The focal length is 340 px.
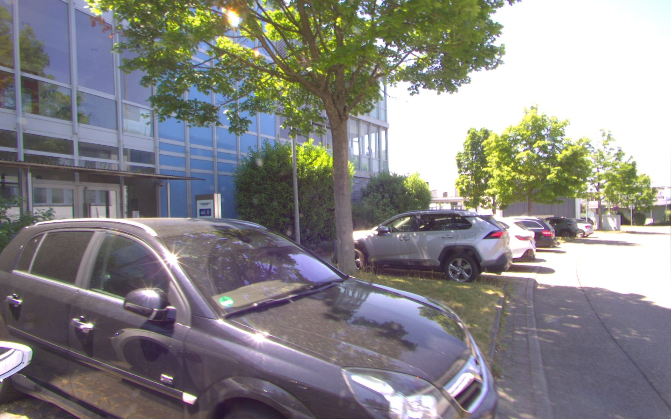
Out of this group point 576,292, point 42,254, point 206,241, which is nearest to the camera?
point 206,241

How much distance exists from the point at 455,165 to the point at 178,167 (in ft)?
75.2

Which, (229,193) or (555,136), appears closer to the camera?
(229,193)

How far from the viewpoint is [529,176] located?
21.5 metres

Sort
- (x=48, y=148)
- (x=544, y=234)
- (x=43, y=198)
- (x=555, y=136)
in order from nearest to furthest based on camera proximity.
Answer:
(x=48, y=148) < (x=43, y=198) < (x=544, y=234) < (x=555, y=136)

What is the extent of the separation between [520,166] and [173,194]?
2020 cm

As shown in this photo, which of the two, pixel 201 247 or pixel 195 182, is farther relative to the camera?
pixel 195 182

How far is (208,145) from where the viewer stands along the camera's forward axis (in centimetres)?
1343

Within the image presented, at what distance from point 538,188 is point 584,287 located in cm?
1571

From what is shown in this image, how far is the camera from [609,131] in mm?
32899

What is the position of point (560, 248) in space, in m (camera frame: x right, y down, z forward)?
(11.64, 1.61, 17.78)

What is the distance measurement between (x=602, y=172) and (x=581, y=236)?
1412 cm

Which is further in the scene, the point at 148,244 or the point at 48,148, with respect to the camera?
the point at 48,148

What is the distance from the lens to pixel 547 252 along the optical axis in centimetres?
1507

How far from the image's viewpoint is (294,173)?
1106cm

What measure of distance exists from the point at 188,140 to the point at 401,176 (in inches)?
459

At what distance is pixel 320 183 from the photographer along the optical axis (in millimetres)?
12026

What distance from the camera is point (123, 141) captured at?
10645mm

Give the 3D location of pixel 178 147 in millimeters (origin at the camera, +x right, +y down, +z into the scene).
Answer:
(-5677, -2381, 12353)

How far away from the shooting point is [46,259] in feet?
8.49

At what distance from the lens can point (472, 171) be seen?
27.3 metres

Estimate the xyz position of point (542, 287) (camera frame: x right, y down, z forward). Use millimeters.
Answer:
(4578, 1523, 7598)

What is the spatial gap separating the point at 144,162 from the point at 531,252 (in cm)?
1266
